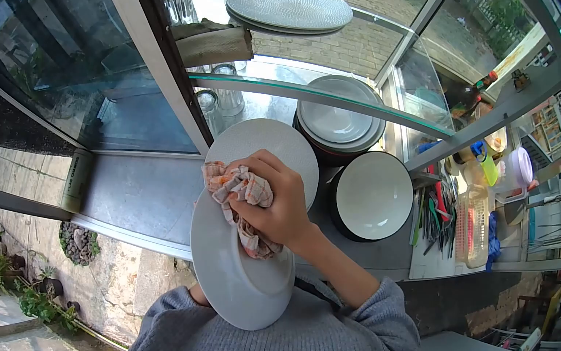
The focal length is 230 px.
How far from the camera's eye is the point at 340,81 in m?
0.423

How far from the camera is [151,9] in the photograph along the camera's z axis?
0.127 metres

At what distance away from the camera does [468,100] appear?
1.661ft

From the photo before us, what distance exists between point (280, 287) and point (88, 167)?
587mm

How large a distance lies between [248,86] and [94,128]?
1.792ft

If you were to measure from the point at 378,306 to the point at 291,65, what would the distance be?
2.134 ft

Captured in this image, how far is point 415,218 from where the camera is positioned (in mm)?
528

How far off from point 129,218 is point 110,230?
0.071 m

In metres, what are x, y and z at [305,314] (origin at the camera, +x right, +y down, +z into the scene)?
(0.041, 0.206, 0.289)

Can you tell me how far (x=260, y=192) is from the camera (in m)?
0.203

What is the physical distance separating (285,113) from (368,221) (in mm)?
333

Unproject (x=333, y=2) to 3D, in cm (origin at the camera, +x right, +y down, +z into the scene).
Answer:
(10.1, -30.6, 30.4)

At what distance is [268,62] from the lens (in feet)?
2.003

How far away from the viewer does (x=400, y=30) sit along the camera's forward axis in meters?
0.426

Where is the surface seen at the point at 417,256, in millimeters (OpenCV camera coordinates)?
(382, 219, 509)

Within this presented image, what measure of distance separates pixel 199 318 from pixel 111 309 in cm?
197.2

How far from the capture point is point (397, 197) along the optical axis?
432 mm

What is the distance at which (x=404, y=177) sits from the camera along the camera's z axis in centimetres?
43.5
